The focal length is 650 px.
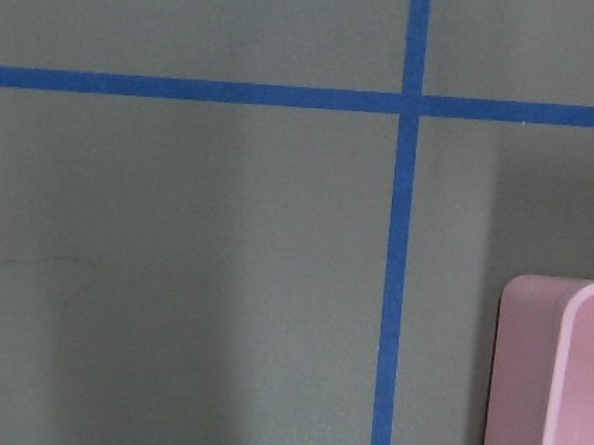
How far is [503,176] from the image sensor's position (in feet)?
1.07

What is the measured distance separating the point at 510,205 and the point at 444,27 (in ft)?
0.31

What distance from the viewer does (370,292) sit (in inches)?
13.02

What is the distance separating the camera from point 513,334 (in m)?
0.30

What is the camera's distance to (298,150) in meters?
0.33

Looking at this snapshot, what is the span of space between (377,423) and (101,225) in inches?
6.88

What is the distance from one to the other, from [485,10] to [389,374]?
7.40 inches

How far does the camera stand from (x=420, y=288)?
330 millimetres

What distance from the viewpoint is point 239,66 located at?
1.073 ft

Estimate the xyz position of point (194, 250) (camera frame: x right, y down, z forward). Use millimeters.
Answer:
(-52, 14, 331)

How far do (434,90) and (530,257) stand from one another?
97 mm

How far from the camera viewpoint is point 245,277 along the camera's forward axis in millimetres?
331

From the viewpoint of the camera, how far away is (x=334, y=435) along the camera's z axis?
0.33 meters

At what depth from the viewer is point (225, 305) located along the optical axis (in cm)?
33.2

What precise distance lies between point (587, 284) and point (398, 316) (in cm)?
11.3

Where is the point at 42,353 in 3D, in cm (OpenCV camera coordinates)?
(-13.2, 6.8, 33.4)

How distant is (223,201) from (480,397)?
16.6 cm

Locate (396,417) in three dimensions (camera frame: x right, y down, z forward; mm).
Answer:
(52, 101, 333)
